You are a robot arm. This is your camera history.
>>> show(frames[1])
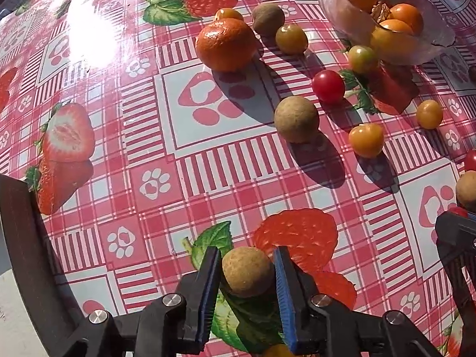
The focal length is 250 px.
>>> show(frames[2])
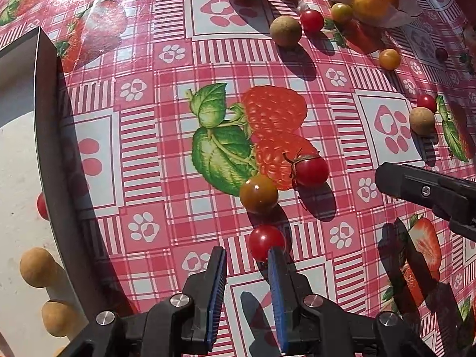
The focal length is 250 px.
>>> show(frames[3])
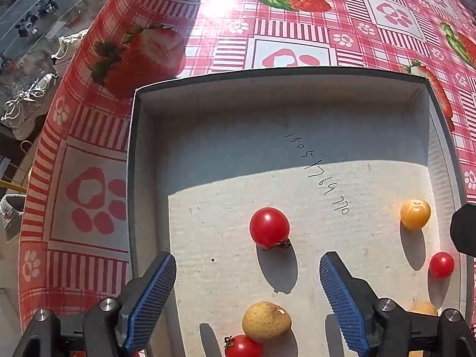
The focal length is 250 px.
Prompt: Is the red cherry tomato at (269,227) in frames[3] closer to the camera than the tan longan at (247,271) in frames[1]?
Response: No.

